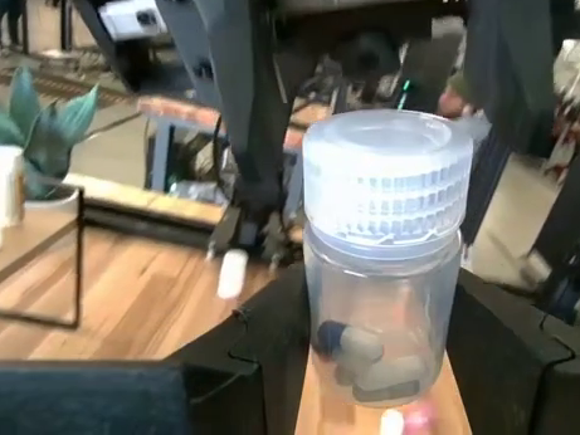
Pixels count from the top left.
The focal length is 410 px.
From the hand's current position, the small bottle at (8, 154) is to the left.
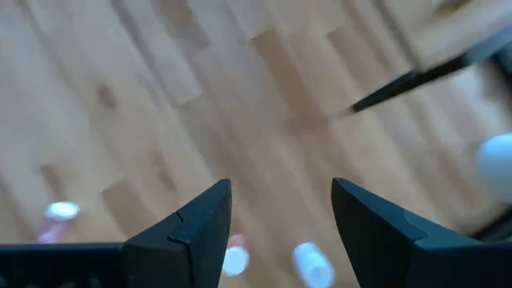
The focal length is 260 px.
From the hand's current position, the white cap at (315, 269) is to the right.
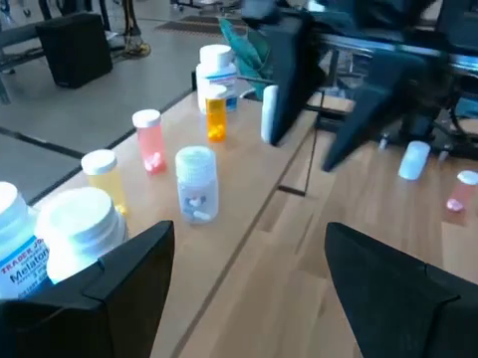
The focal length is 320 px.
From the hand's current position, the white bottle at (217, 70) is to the left.
